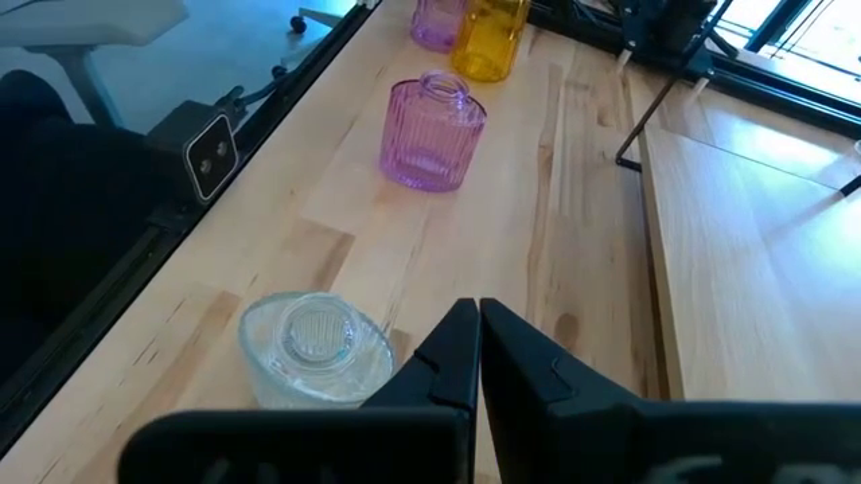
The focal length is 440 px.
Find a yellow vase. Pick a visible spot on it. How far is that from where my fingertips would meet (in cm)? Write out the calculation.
Where the fingertips would meet: pixel (480, 317), depth ≈ 10.9 cm
Yellow vase: pixel (494, 19), depth ≈ 42.5 cm
Forward = object depth − fingertip depth = 42.5 − 10.9 = 31.6 cm
Right of the fingertips ≈ 4.4 cm
Down from the fingertips ≈ -23.6 cm
Straight-line distance = √(forward² + right² + down²) = √(31.6² + 4.4² + (-23.6)²) = 39.7 cm
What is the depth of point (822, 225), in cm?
36.2
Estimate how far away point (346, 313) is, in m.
0.184
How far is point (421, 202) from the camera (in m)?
0.336
